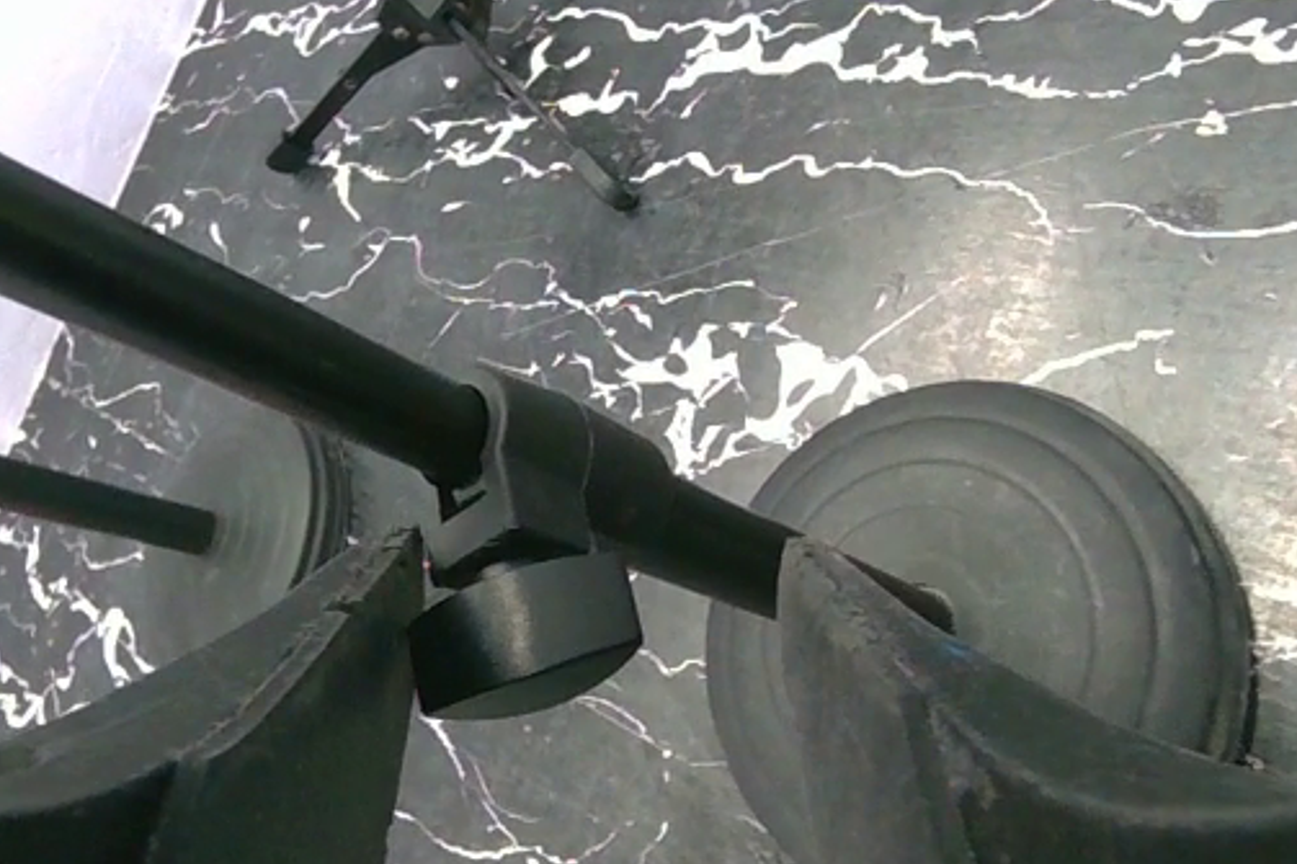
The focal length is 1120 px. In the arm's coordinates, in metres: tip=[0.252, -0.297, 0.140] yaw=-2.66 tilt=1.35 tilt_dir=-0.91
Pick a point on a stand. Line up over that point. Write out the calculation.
Stand: pixel (434, 9)
Where the gripper would land: (598, 553)
Gap right in the image ≈ -0.141 m
Gap up in the image ≈ 0.240 m
Image right, in the arm's axes = (cos(yaw), sin(yaw)) = (cos(-2.66), sin(-2.66)) = (-0.886, -0.463)
Image up, in the arm's axes = (-sin(yaw), cos(yaw)) = (0.463, -0.886)
Move = gap right * image right + gap up * image up = -0.141 * (-0.886, -0.463) + 0.240 * (0.463, -0.886) = (0.236, -0.147) m
Goal = tip + move = (0.252, -0.297) + (0.236, -0.147) = (0.488, -0.444) m
Length of the move = sqrt(0.236^2 + (-0.147)^2) = 0.278 m
Lined up already (within 0.02 m)? 0.278 >= 0.02, so no
